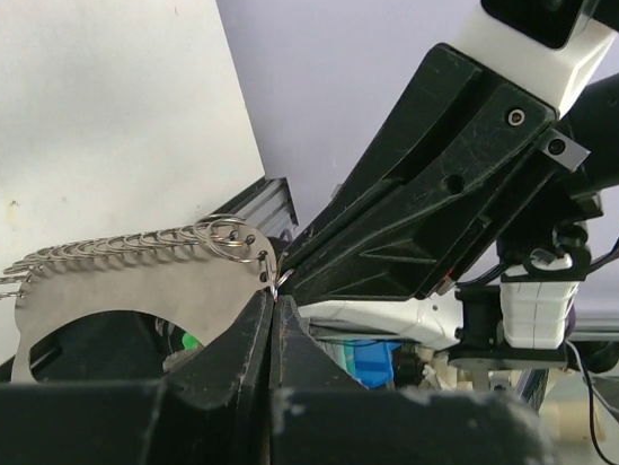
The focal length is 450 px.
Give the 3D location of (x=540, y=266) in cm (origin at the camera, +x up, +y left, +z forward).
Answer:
(-2.3, -15.3, 29.8)

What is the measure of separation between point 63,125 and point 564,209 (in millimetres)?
405

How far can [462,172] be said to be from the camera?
17.3cm

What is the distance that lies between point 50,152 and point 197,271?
284mm

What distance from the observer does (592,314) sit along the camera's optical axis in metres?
0.691

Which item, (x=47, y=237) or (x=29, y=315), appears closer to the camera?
(x=29, y=315)

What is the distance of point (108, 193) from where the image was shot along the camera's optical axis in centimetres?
43.4

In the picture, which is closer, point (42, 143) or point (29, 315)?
point (29, 315)

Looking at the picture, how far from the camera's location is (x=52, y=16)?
15.50 inches

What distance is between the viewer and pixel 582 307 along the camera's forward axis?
70.6 cm

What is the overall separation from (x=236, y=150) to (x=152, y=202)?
203 mm

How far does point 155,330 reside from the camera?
1.557 feet

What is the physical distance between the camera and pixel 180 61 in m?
0.558

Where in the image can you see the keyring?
(227, 242)

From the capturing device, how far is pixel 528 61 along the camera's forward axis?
6.98 inches

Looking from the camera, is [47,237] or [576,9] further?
[47,237]

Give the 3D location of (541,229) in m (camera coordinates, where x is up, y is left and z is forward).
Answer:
(0.002, -0.146, 0.284)

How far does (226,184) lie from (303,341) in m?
0.550
